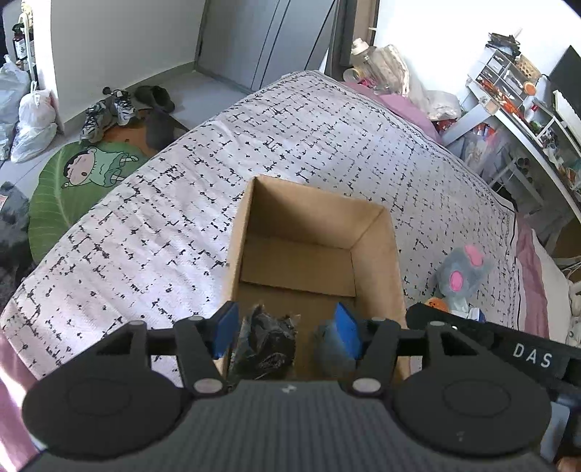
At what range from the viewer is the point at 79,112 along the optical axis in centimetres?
84.0

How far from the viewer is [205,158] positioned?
0.367m

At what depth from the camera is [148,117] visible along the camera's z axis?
97.3 cm

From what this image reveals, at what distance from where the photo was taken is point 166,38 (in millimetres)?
1002

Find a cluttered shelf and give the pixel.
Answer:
(527, 109)

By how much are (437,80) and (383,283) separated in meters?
1.101

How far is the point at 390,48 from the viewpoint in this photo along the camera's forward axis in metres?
0.654

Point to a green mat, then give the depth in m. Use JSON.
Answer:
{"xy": [76, 189], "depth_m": 0.736}

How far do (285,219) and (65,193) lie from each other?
901 mm

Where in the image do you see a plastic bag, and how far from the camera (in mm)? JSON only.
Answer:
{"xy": [267, 345], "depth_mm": 216}

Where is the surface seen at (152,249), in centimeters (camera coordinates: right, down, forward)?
(-15.1, 0.9, 27.6)

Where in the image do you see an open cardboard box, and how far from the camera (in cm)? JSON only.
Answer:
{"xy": [378, 240], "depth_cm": 28.5}

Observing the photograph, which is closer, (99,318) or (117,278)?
(99,318)

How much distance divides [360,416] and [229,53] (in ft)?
5.353

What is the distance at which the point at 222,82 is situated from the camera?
1.345m

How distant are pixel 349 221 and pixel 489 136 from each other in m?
0.973

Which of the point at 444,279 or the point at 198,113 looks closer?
the point at 444,279

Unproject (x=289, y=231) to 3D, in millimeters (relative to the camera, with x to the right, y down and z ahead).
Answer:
(3, -13, 318)

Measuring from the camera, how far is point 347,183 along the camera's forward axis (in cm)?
42.6

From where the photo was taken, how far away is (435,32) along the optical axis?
2.381 feet

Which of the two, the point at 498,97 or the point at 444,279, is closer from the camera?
the point at 444,279
